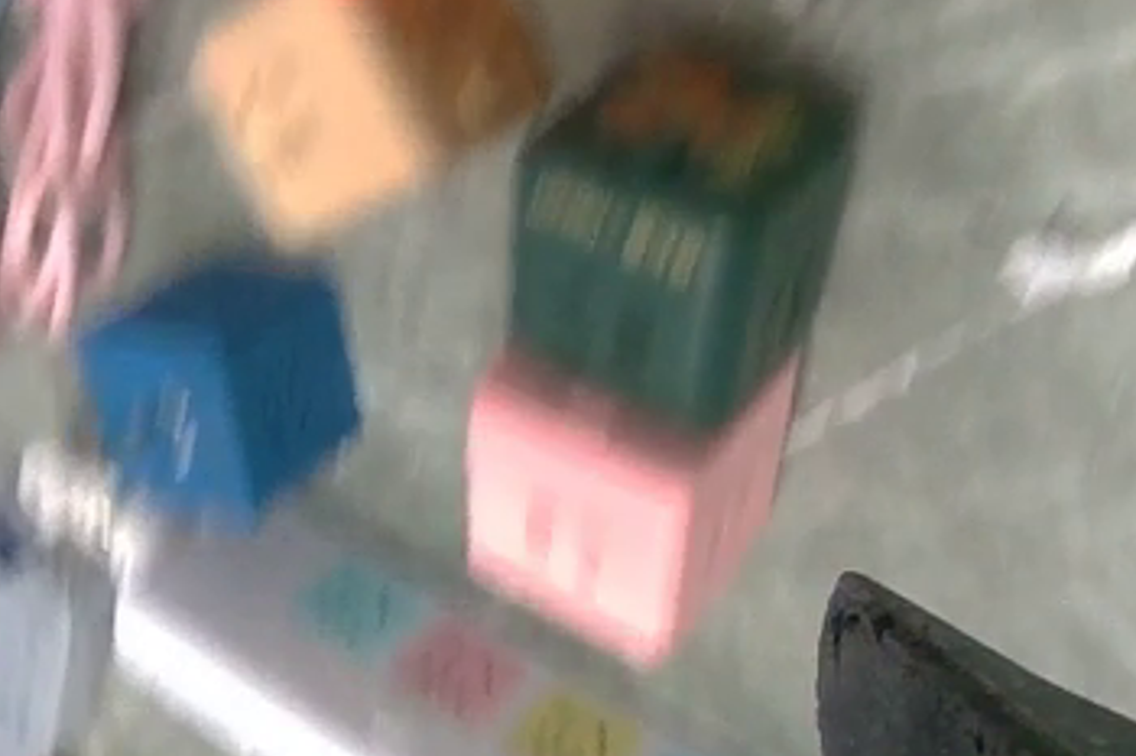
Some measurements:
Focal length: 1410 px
Suppose the image is rotated 180 degrees. Which of the blue cube plug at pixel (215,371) or the green cube at pixel (686,176) would end up nearer the top edge? Answer in JSON. Answer: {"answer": "the blue cube plug"}
Suppose the green cube at pixel (686,176) and the blue cube plug swapped spots. In the image, which side of the green cube at pixel (686,176) would the blue cube plug then be on: left or right? Answer in JSON. Answer: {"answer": "right"}
Suppose the green cube at pixel (686,176) and the blue cube plug swapped positions. From the camera's view, which side of the green cube at pixel (686,176) would the blue cube plug sit on, left or right? Answer in JSON. Answer: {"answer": "right"}
After a quarter turn clockwise of the image, which of the blue cube plug or the green cube at pixel (686,176) lies closer to the right edge? Answer in JSON. Answer: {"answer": "the green cube"}
